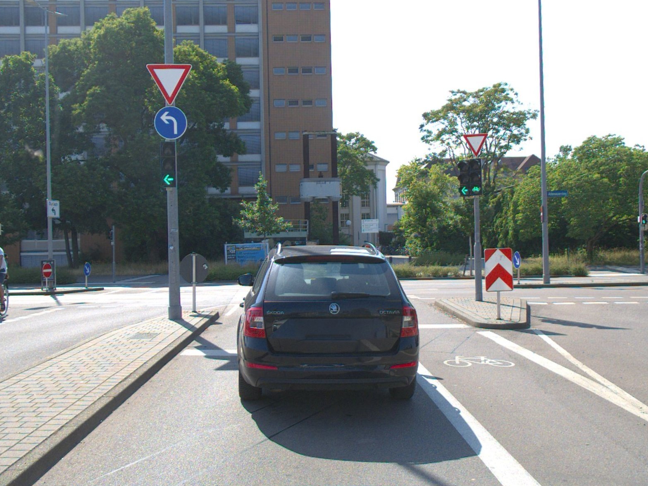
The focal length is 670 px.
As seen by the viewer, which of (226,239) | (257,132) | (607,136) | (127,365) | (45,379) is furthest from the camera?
(257,132)

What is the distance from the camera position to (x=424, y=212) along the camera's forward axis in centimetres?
7778

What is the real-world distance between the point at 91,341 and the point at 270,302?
5.01 m

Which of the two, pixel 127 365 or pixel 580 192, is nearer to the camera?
pixel 127 365

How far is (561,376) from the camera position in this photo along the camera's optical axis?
7734 millimetres

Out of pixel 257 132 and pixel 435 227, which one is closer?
pixel 435 227

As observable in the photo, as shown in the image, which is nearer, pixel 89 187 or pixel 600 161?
pixel 600 161

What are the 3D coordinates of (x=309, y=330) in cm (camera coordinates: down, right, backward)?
(67, -12, -538)

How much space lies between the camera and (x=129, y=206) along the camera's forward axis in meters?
48.6

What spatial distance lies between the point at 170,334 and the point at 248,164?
68.8m

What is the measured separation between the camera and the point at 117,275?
161 ft

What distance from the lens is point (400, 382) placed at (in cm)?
554

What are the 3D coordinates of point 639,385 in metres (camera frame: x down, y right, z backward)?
(1.46, 3.40, -7.23)

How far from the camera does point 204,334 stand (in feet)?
36.6

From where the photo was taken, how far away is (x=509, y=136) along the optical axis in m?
68.6

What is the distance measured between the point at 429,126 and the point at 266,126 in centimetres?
2016

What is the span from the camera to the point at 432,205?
7450 cm

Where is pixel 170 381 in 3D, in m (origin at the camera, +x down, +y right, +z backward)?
(1.45, -1.70, -7.35)

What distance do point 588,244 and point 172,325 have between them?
4019 centimetres

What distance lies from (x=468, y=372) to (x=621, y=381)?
166cm

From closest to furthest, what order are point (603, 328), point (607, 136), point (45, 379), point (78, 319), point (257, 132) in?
point (45, 379) → point (603, 328) → point (78, 319) → point (607, 136) → point (257, 132)

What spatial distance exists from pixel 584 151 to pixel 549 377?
130 feet

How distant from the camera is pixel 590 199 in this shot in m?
41.2
